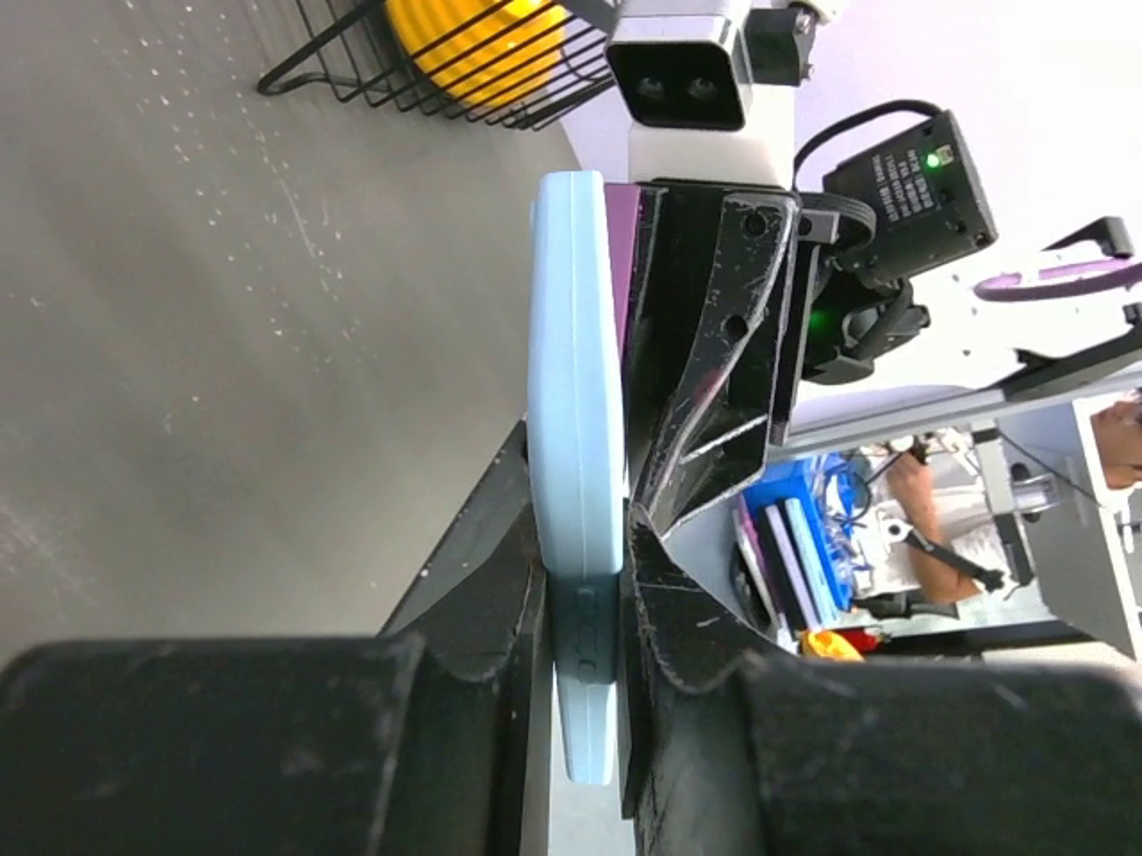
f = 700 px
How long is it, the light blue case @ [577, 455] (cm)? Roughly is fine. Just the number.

11

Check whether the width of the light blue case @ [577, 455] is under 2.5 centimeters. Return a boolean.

True

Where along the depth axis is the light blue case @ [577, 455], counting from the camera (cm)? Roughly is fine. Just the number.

9

